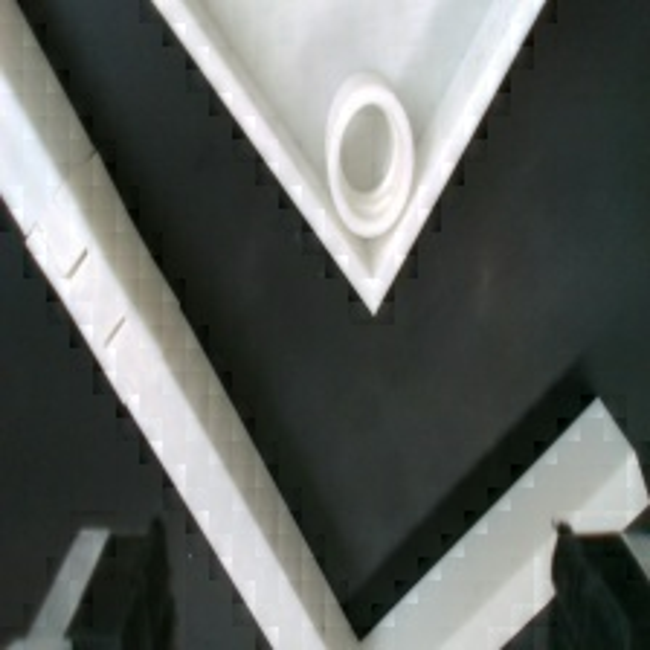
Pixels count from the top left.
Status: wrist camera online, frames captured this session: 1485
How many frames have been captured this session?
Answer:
1485 frames
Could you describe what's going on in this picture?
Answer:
A camera looks down on a dark surface with white parts on it. A pointed corner of a white piece with a raised edge and a round, hollow ring comes in from the top, while white bars form a V shape around it. Dark gripper fingers show at the bottom left and right edges.
What's the distance from my viewpoint to pixel (506, 538) (millimeters)? No need to be exact.
Answer:
232 mm
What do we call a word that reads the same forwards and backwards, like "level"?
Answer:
A word that reads the same in both directions is called a palindrome.
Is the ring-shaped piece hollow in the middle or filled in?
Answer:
Hollow in the middle
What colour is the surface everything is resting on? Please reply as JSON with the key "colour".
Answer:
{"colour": "black"}
